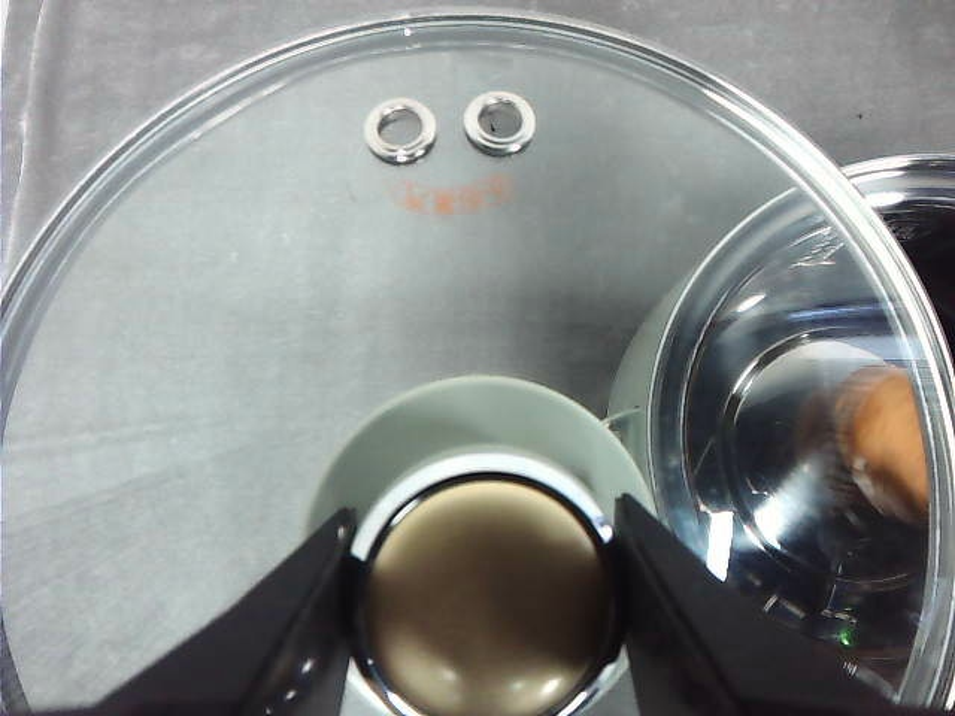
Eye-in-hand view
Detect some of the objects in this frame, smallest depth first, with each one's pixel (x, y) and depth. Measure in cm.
1. light green cup: [431, 434]; 11.6 cm
2. stainless steel pot: [719, 397]; 36.1 cm
3. metal ring: [484, 140]; 45.4 cm

